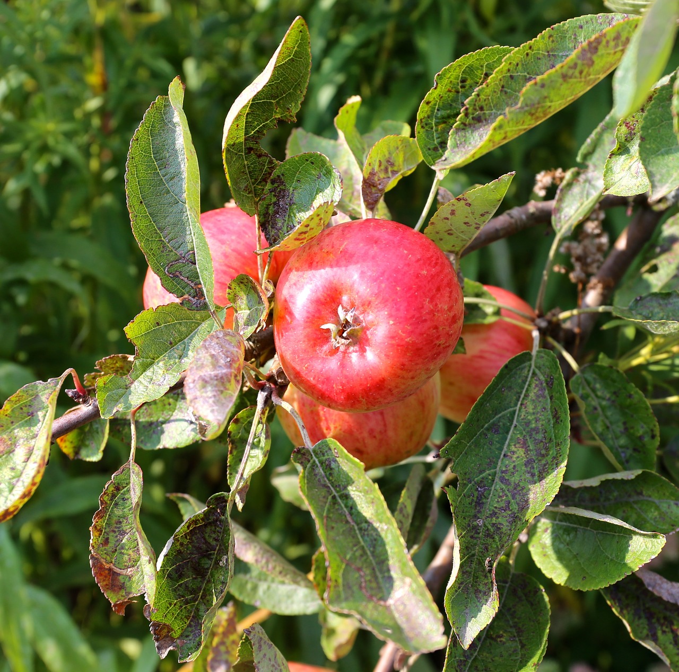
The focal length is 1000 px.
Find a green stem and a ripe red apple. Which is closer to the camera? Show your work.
Green stem: at (547, 274), depth ≈ 41.9 cm
Ripe red apple: at (366, 314), depth ≈ 32.5 cm
Depths: 32.5 < 41.9
Answer: ripe red apple
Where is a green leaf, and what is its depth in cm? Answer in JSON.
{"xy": [502, 478], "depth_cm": 33.9}
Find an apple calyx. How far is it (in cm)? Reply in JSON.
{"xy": [345, 327], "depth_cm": 32.9}
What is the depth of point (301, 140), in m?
0.41
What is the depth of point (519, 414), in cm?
35.7
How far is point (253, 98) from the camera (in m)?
0.33
